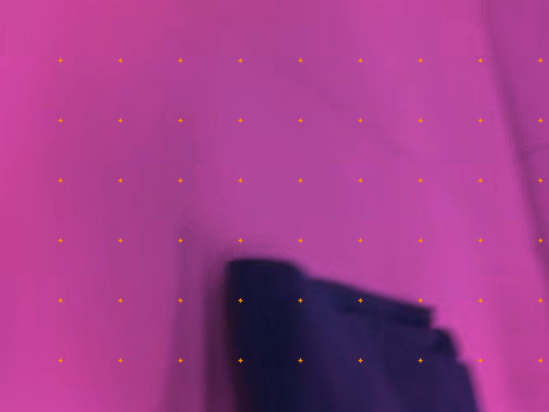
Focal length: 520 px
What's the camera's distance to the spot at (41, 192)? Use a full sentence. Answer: The depth of the spot at (41, 192) is 22.5 cm.
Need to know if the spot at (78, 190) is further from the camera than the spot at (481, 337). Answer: no
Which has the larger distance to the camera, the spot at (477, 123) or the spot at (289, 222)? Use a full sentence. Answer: Checking the spot at (477, 123) against the spot at (289, 222), the farther from the camera turns out to be the spot at (477, 123).
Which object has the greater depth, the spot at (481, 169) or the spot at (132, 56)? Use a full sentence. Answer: Of the spot at (481, 169) and the spot at (132, 56), the one sitting further away is the spot at (481, 169).
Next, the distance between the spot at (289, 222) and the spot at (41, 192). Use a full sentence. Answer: Going straight from the spot at (289, 222) to the spot at (41, 192) covers 16.6 cm.
